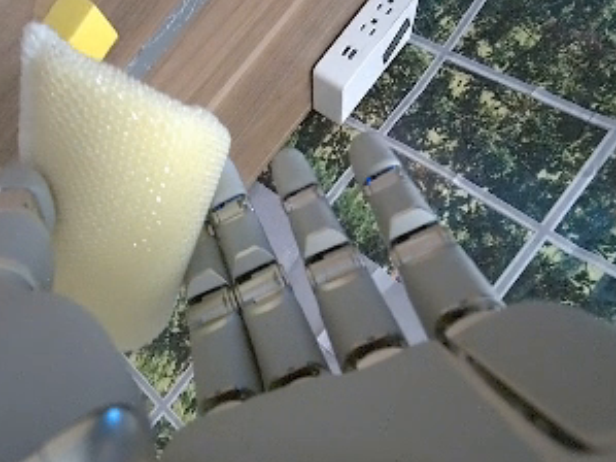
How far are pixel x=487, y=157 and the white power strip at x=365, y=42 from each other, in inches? About 7.0 inches, straight-line.
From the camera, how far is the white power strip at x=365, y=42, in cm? About 54.4 centimeters.
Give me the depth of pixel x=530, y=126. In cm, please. Approximately 56.6 centimeters.
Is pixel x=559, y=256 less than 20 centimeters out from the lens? no
